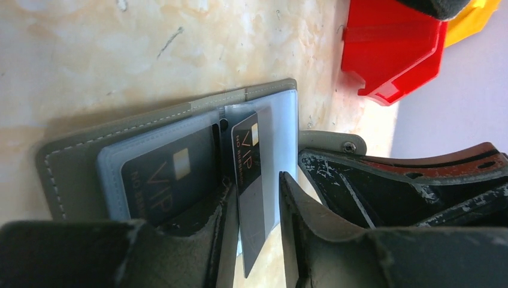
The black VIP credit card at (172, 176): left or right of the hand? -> left
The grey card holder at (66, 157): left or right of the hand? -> left
